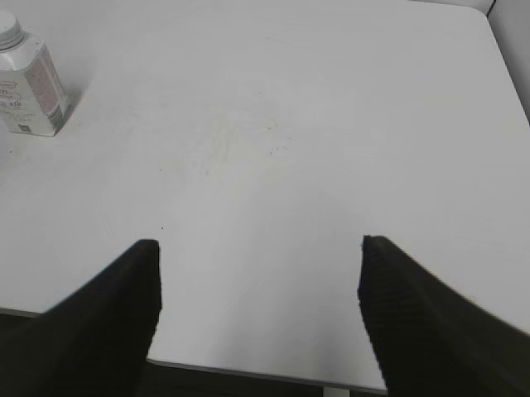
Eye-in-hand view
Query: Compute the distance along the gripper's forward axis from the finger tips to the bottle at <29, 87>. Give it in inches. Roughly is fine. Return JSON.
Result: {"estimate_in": 11}
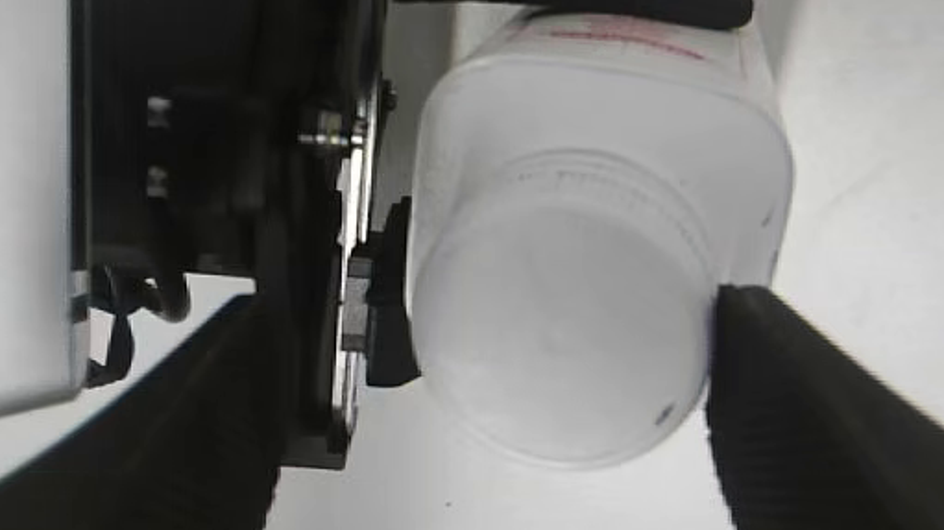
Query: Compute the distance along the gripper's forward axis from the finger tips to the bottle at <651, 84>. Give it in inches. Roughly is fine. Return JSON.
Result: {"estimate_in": 1}
